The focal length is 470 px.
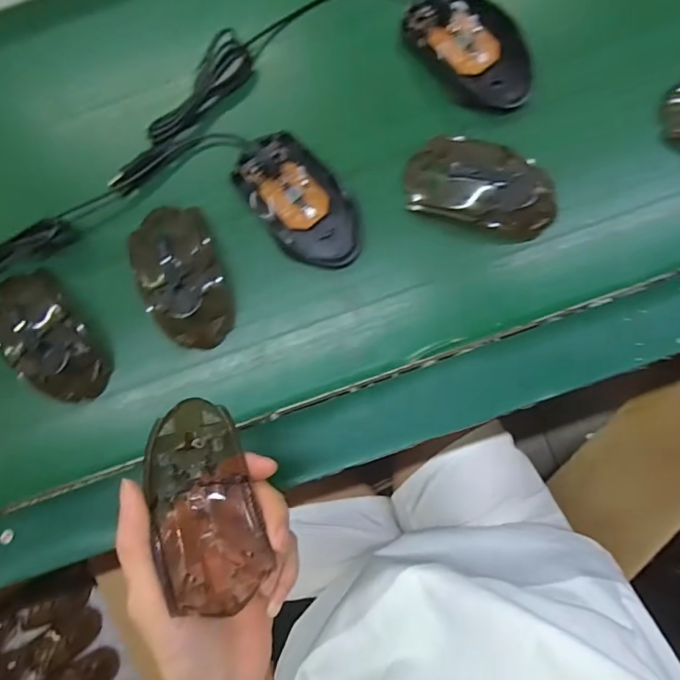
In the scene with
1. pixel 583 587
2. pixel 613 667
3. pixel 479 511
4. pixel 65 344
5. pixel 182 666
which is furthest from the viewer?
pixel 479 511

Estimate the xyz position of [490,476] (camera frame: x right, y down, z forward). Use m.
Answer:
(0.170, 0.154, 0.533)

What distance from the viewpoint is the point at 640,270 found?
1.153 ft

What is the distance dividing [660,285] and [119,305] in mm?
399

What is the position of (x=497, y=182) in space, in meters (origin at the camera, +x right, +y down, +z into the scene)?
(0.109, -0.109, 0.326)

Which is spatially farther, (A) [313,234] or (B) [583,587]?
(B) [583,587]

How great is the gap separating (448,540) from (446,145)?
1.240 feet

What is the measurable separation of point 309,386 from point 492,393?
0.133 meters

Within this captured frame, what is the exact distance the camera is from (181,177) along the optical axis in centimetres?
38.1

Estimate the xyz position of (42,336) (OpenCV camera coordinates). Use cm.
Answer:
(-20.9, -0.2, 33.4)

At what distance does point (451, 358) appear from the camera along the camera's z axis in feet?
1.138

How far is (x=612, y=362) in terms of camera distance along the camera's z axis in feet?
1.084

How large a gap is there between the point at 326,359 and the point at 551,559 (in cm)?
31.6

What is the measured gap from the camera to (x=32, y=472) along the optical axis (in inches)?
20.45

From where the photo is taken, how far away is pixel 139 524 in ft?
0.796

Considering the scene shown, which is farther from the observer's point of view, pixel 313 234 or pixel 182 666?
pixel 313 234

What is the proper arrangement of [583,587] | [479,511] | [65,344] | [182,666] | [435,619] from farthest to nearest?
[479,511], [583,587], [435,619], [65,344], [182,666]

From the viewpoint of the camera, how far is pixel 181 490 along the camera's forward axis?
270mm

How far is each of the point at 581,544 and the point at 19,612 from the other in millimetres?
800

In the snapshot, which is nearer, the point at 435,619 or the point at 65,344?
the point at 65,344

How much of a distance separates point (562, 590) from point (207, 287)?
0.417 meters

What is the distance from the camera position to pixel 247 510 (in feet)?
0.918

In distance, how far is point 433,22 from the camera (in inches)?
14.05
